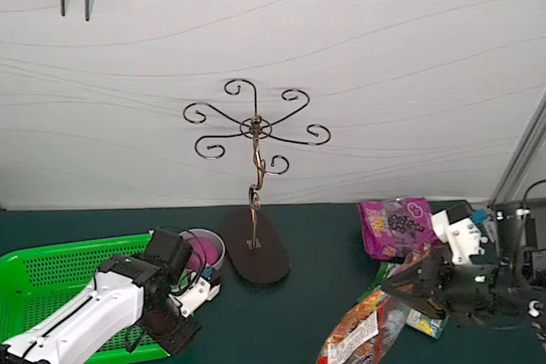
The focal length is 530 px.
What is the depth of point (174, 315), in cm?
81.2
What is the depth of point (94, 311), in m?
0.578
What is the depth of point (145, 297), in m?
0.638
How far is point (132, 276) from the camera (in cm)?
64.9
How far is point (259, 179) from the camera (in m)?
0.973
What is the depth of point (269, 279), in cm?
108.6
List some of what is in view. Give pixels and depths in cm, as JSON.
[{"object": "metal jewelry tree stand", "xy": [255, 244], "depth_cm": 114.5}]
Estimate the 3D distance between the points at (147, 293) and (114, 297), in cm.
5.5
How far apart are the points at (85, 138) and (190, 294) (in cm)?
48.4
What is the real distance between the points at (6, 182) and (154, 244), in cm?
60.9
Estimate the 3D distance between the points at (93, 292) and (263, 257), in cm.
59.1
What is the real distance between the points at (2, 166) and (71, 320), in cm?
74.4
